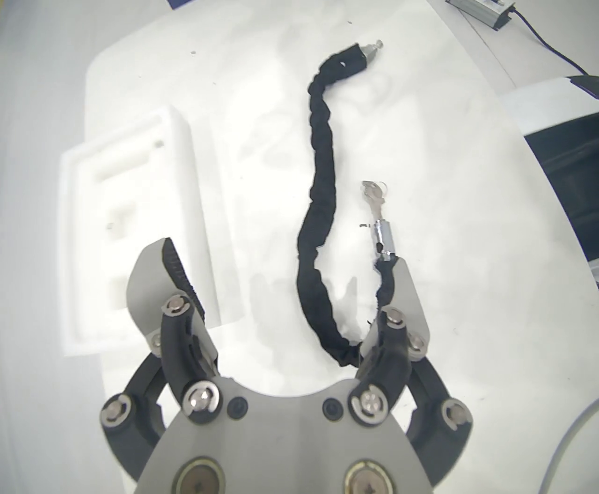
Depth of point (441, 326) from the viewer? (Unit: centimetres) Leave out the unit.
22.3

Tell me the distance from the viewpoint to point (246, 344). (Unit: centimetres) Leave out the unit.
26.0

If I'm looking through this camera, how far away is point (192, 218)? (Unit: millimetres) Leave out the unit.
278

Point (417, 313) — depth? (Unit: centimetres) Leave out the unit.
9.5

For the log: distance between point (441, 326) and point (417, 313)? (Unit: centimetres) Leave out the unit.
17.1

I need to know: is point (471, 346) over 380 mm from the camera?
No.

